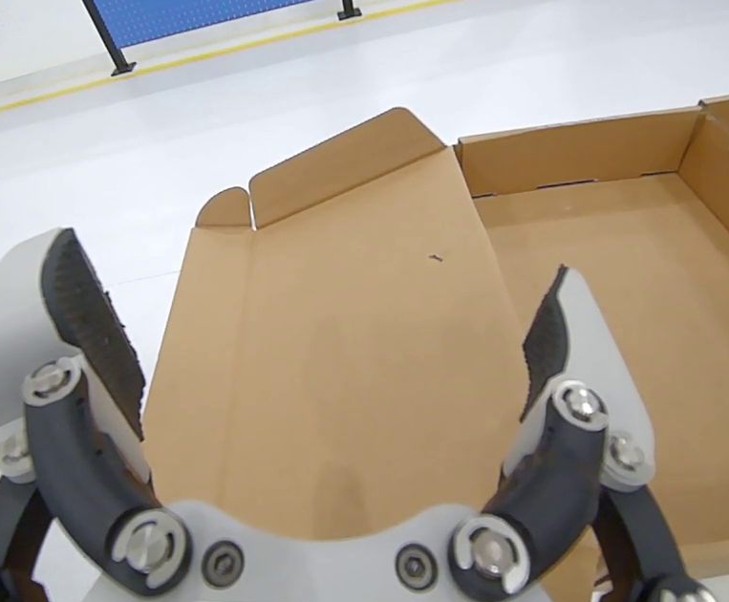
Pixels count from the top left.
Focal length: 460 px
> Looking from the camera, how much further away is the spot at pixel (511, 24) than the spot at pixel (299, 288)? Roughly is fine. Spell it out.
one hundred seventy-two centimetres
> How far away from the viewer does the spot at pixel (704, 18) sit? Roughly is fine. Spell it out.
one hundred eighty-nine centimetres
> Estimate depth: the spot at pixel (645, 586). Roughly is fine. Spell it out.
eight centimetres
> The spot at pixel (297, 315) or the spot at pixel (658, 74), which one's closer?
the spot at pixel (297, 315)
